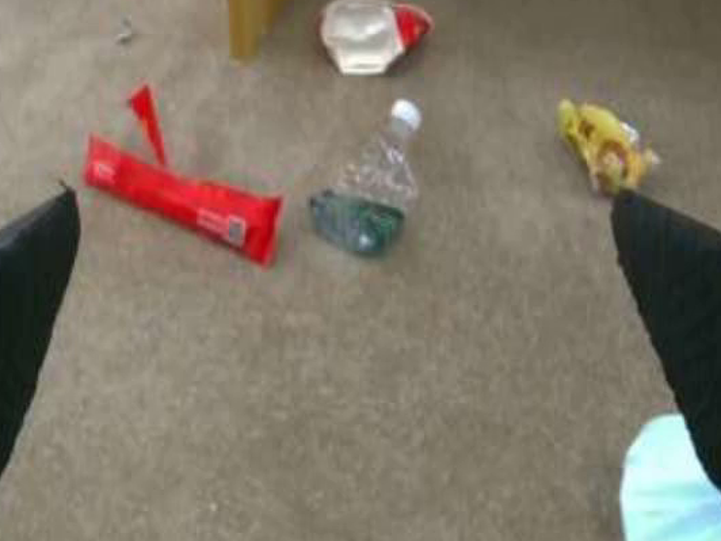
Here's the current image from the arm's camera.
Estimate the distance from the camera to point (292,298). Answer in mm. Format: JSON

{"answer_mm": 599}

State how much farther from the camera point (666,174) is than point (80,540). Answer in mm. Format: JSON

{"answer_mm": 263}

Range to point (164,109)? Answer in mm. Format: JSON

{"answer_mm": 773}

What's the camera depth reading for point (671,60)? Answer in mm. Format: JSON

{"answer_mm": 859}

What's the distance from my viewpoint to point (340,228)? Answer in mm. Format: JSON

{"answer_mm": 635}

Work out how far point (671,60) is from point (164,109). Answer in mm. Format: JSON

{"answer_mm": 640}

How far away from the viewer does point (56,134) sit? Answer in mm. Format: JSON

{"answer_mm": 739}

Next, the distance between point (340,228) and point (292,298). Answer in mm. Format: JSON

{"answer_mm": 75}

